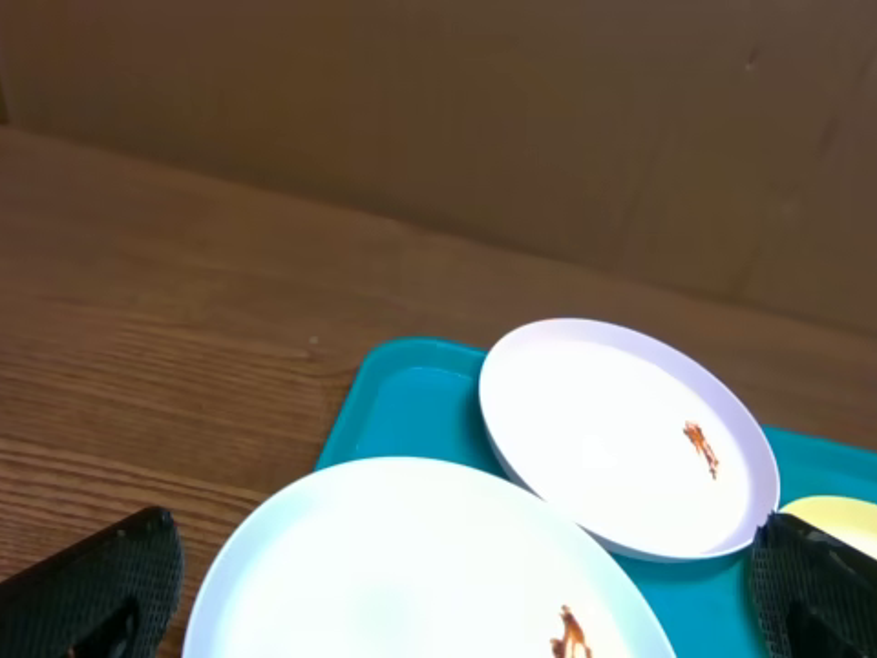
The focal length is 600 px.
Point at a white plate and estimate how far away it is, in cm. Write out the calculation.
Pixel: (402, 558)
Opposite edges: (218, 557), (609, 557)
Size in the image = 609 − 218 = 391 px
True size ≈ 16.7 cm
Distance from the camera = focal length × true size / size in the image = 600 × 16.7 / 391 = 25.6 cm
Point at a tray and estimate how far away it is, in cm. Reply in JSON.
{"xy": [412, 413], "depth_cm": 35.3}
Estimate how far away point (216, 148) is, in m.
0.583
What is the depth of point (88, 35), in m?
0.532
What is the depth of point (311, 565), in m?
0.238
